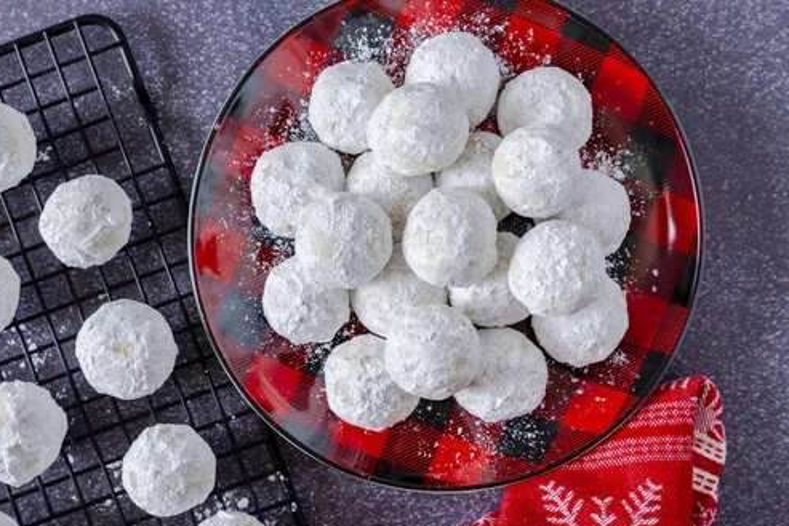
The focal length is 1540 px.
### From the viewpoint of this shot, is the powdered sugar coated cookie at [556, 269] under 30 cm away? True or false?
false

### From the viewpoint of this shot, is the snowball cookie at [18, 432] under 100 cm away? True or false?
true

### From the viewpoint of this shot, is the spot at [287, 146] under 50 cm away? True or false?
false

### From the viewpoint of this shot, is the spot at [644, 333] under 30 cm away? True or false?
false

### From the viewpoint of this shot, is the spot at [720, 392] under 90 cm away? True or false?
true

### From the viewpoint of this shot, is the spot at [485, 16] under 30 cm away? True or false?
false

